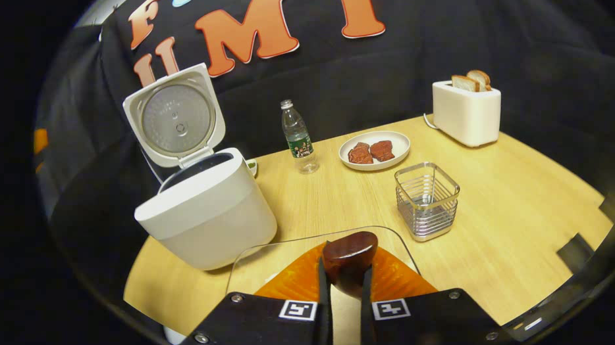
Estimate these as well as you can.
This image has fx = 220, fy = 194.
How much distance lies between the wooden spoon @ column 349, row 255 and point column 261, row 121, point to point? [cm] 77.5 cm
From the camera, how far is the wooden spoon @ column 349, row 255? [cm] 9.7 cm
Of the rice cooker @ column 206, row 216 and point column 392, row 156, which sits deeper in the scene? point column 392, row 156
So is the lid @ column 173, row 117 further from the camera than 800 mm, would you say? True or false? false
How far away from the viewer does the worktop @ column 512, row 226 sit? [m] 0.210 m
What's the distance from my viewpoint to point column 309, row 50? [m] 0.625 m
